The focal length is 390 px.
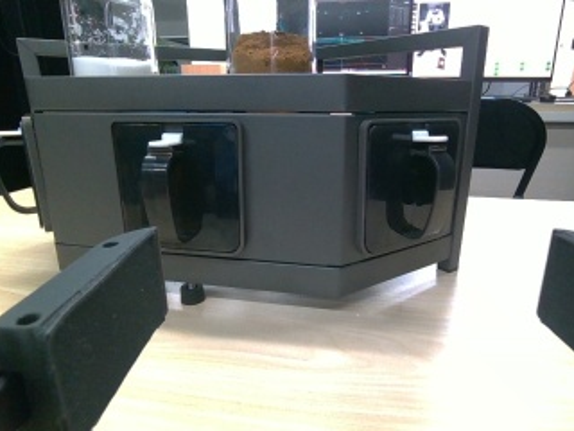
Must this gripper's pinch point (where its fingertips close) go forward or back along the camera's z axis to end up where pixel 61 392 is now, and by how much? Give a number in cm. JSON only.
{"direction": "back", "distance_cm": 5.1}

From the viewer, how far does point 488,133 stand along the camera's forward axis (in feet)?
2.554

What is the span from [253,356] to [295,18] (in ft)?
0.516

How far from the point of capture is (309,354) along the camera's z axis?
15.6 cm

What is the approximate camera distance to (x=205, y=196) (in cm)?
18.1

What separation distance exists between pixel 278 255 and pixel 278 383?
5.9 centimetres

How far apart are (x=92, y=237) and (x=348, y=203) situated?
13.7cm

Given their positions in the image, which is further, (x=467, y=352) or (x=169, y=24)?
(x=169, y=24)

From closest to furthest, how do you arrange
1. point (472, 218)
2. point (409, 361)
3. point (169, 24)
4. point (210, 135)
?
point (409, 361)
point (210, 135)
point (472, 218)
point (169, 24)

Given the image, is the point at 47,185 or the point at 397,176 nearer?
the point at 397,176

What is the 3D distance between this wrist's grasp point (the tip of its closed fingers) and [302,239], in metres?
0.065

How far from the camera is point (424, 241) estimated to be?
0.664ft

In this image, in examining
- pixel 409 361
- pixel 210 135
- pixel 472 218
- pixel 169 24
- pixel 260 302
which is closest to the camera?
pixel 409 361

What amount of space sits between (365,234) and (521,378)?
81 mm

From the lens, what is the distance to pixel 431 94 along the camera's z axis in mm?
180

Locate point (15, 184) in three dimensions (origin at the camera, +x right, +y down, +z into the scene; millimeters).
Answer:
(-964, -112, 1456)

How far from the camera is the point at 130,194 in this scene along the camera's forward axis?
0.638 feet

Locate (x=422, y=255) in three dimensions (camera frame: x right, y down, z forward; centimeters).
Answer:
(7.3, 2.2, 20.5)

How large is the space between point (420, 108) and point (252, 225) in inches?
3.77

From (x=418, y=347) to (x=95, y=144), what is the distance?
6.94 inches

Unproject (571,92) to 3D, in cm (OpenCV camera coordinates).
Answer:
(126.2, -54.6, 163.3)

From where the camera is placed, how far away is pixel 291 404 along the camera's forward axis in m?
0.130

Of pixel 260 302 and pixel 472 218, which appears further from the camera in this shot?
pixel 472 218

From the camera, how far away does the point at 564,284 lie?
8.3 centimetres

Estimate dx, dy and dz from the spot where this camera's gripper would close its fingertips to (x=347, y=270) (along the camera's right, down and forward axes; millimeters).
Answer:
(11, 18, 64)

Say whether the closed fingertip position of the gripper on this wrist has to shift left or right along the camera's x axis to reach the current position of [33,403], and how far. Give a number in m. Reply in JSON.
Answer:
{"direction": "left", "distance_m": 0.054}

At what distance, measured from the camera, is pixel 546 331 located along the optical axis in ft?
0.543
